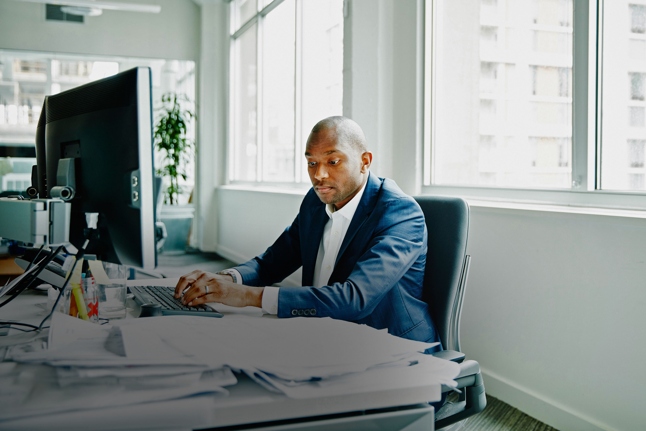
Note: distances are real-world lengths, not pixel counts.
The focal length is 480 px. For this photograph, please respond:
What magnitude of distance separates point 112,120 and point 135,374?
0.59m

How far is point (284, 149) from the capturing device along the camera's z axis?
476cm

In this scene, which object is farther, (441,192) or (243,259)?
(243,259)

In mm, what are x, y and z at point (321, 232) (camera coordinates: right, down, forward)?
(-4, 56, 1572)

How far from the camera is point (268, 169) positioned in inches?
206

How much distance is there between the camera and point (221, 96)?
6.29m

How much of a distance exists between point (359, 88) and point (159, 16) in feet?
14.5

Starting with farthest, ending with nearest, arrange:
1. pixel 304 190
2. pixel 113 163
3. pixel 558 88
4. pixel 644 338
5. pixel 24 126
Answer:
pixel 24 126, pixel 304 190, pixel 558 88, pixel 644 338, pixel 113 163

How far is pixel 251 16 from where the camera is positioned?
217 inches

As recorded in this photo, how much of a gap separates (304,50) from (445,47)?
2005 mm

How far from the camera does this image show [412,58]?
269cm

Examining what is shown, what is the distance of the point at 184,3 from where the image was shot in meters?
6.30

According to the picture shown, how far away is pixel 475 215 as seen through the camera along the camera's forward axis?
2232mm

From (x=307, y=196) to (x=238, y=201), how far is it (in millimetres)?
3953

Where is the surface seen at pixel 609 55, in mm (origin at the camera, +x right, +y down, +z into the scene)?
(1082, -603, 1823)

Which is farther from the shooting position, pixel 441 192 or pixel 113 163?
pixel 441 192

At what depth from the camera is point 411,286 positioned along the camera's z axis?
1.33 meters

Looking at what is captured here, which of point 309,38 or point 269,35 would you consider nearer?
point 309,38

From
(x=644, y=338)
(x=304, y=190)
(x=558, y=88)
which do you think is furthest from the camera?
(x=304, y=190)

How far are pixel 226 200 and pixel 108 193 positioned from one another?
16.3 ft

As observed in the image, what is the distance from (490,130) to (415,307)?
4.49ft

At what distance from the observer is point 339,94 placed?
149 inches

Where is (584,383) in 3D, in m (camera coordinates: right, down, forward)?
(0.95, 0.61, 1.77)
